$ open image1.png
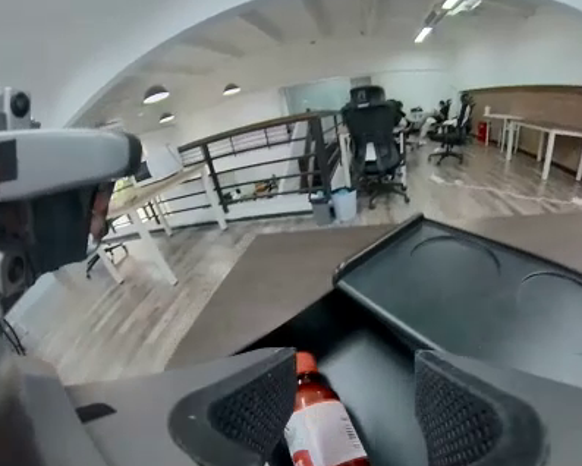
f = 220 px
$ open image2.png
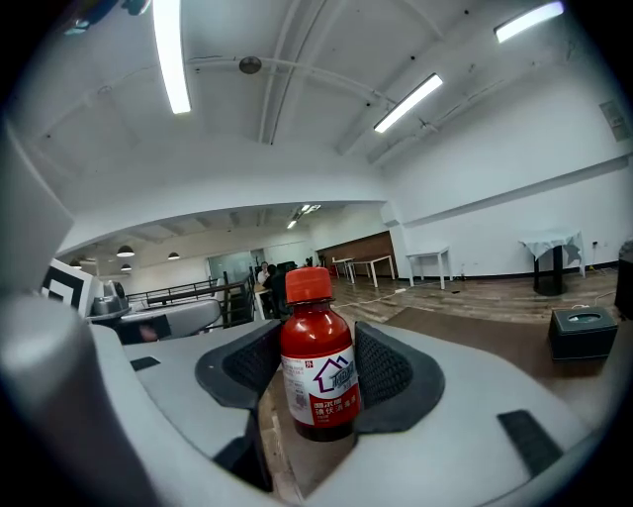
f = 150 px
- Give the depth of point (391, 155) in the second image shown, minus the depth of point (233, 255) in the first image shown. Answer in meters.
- 1.03 meters.
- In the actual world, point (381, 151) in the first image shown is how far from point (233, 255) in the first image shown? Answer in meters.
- 1.81 meters.
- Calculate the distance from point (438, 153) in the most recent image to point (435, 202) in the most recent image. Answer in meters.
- 1.08 meters.
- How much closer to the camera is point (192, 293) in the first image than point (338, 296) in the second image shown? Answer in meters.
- 2.15 meters.
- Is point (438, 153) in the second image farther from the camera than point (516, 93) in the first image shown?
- No.
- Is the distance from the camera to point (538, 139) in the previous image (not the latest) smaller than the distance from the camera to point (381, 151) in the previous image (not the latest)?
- No.
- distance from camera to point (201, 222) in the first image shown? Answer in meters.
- 3.23 meters.
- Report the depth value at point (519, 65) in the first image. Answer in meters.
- 2.32 meters.
